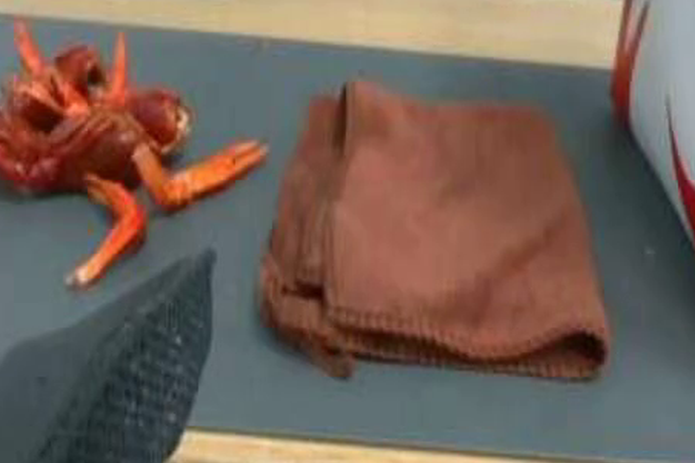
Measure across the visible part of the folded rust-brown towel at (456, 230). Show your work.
Actual size ~ 14.7 cm
Edges: (272, 227), (590, 233)
Size in the image = sqrt((590 - 272)**2 + (233 - 227)**2) = 318 px
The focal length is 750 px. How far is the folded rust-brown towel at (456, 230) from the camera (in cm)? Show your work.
Distance from the camera = focal length * actual size / size in the image = 750 * 14.7 / 318 = 34.7 cm
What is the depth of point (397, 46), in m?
0.619
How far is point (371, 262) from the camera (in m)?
0.305
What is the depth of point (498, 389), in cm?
27.9
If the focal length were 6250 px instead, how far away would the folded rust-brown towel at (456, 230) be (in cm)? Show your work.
Distance from the camera = focal length * actual size / size in the image = 6250 * 14.7 / 318 = 288.9 cm
